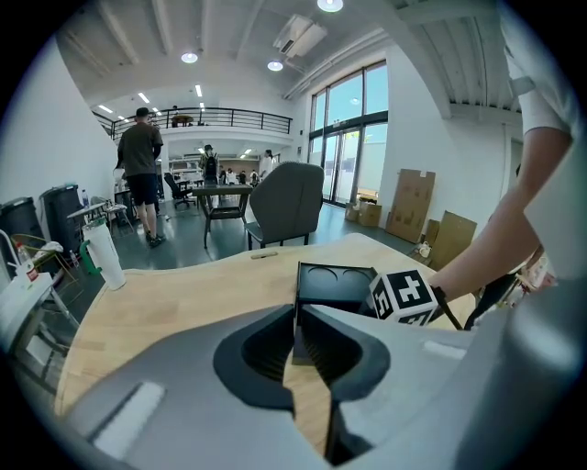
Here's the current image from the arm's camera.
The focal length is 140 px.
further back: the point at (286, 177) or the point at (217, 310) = point at (286, 177)
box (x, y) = (339, 283)
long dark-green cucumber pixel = no long dark-green cucumber visible
